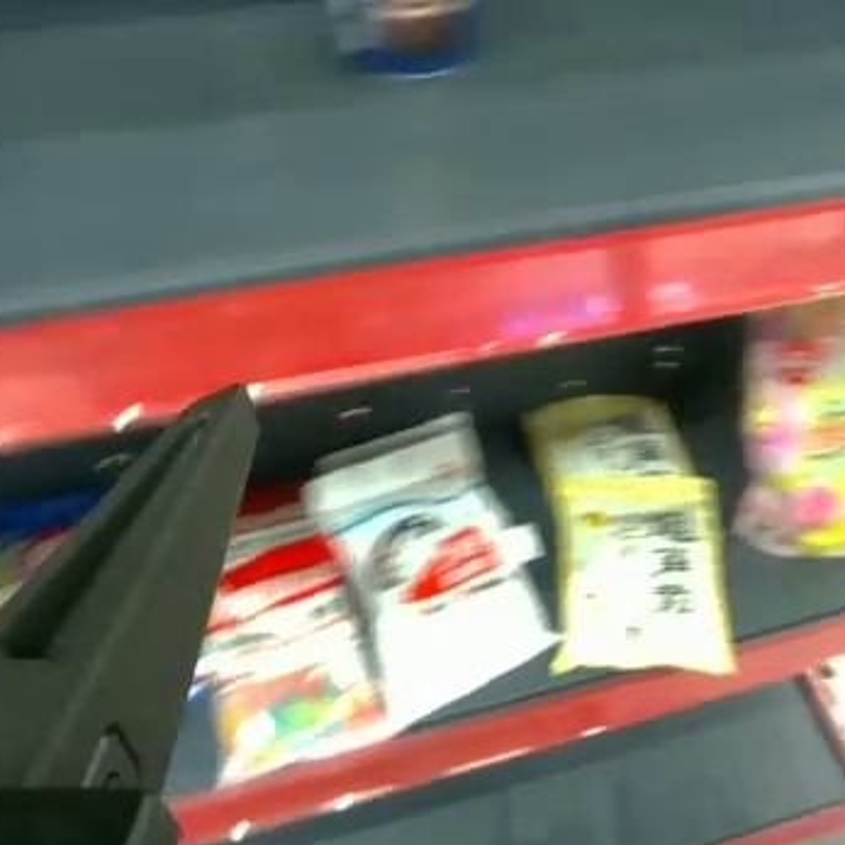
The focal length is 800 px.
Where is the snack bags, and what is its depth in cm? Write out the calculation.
Pixel: (631, 536)
Edge pixels: (560, 572), (720, 575)
Apparent size = √((720 - 560)² + (575 - 572)²) = 160 px
True size ≈ 13.3 cm
Depth = focal length × true size / apparent size = 800 × 13.3 / 160 = 66.5 cm
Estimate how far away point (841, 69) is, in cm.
41.1
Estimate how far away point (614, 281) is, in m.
0.315
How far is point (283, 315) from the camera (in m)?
0.291
